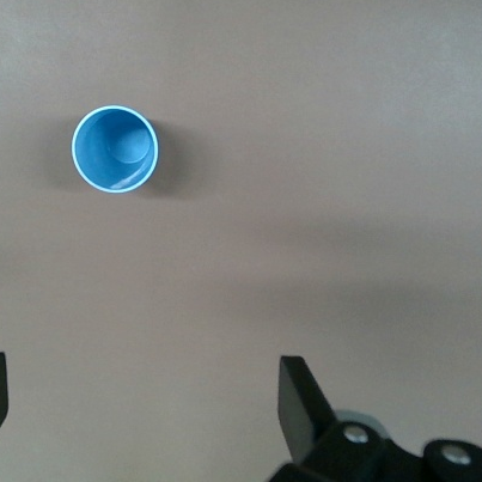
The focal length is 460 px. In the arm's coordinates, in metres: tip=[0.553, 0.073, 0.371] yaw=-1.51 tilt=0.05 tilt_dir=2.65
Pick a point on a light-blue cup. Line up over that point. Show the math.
Light-blue cup: pixel (115, 146)
Spot straight below the gripper: (173, 197)
Error right in the image ≈ -0.064 m
Error up in the image ≈ 0.059 m
Image right, in the arm's axes = (cos(yaw), sin(yaw)) = (cos(-1.51), sin(-1.51)) = (0.061, -0.998)
Image up, in the arm's axes = (-sin(yaw), cos(yaw)) = (0.998, 0.061)
Move = error right * image right + error up * image up = -0.064 * (0.061, -0.998) + 0.059 * (0.998, 0.061) = (0.055, 0.067) m
New position = tip + move = (0.553, 0.073) + (0.055, 0.067) = (0.608, 0.140) m
Length of the move = sqrt(0.055^2 + 0.067^2) = 0.087 m
Lined up before moving (within 0.02 m)? 0.087 >= 0.02, so no
